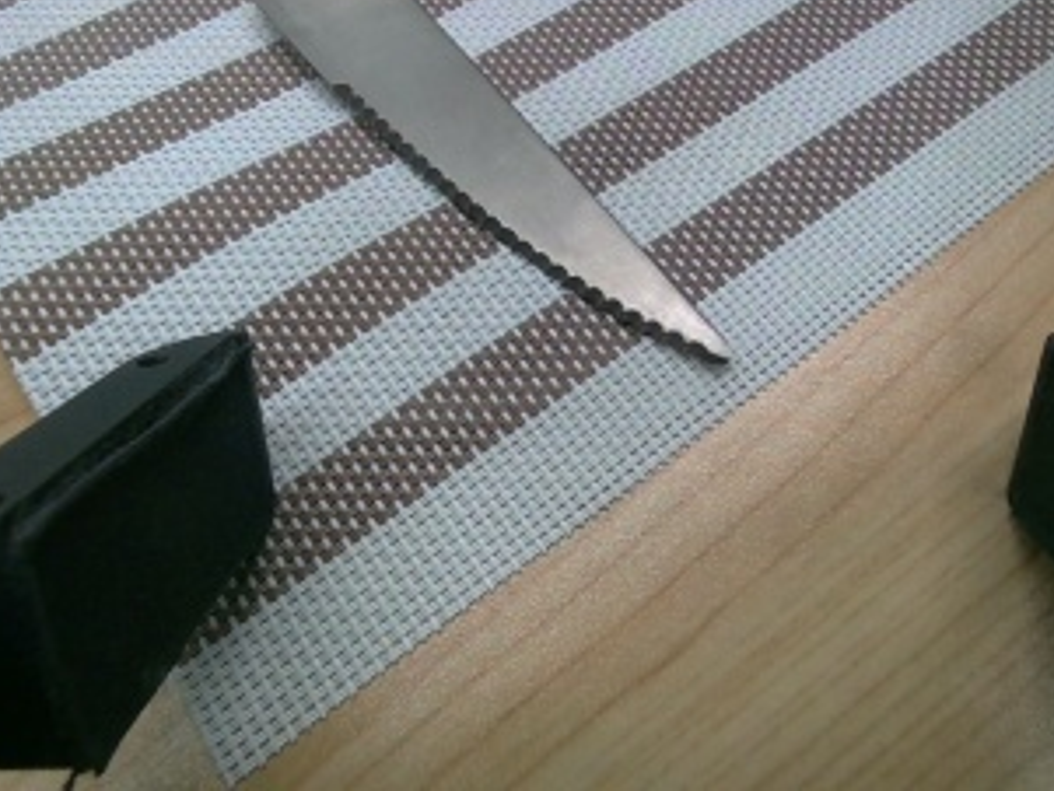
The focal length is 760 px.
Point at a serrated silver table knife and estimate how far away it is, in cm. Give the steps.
Location: (481, 145)
Opposite edges: (451, 198), (527, 125)
Apparent size = √((527 - 451)² + (198 - 125)²) = 105 px
True size ≈ 1.7 cm
Depth = focal length × true size / apparent size = 760 × 1.7 / 105 = 12.3 cm
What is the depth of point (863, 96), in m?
0.121
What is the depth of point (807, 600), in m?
0.091
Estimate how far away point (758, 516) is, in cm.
9.5
